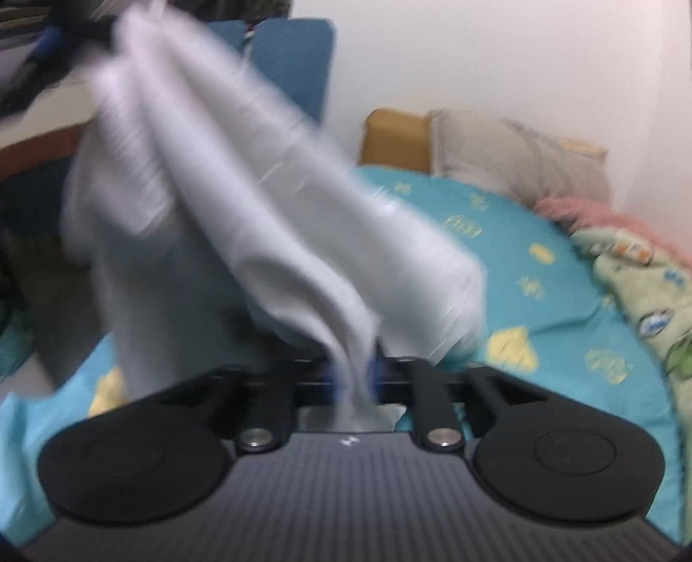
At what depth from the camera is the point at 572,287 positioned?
511 millimetres

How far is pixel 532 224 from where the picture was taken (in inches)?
30.04

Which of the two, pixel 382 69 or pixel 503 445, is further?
pixel 382 69

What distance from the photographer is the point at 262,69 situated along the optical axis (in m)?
1.114

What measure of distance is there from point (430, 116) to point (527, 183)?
0.398 m

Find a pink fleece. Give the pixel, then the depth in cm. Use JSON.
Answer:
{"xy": [606, 215], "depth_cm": 62.5}

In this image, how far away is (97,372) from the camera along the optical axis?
0.216 metres

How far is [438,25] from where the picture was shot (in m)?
0.909

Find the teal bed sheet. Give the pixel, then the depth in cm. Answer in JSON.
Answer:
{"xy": [540, 302], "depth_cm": 43.3}

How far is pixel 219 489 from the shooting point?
40mm

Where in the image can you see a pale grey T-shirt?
[242, 225]

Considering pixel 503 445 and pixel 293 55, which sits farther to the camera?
pixel 293 55

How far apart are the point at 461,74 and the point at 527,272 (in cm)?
85.9

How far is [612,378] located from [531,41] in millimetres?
1155

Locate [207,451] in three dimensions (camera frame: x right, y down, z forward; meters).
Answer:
(-0.027, 0.034, 0.049)

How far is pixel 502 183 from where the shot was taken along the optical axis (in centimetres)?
86.6

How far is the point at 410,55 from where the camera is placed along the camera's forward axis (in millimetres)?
998

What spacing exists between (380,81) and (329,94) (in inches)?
8.42

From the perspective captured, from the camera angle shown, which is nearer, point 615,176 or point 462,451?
point 462,451

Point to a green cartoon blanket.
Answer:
(639, 276)

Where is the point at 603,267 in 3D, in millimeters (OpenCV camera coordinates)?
(536, -2, 532)
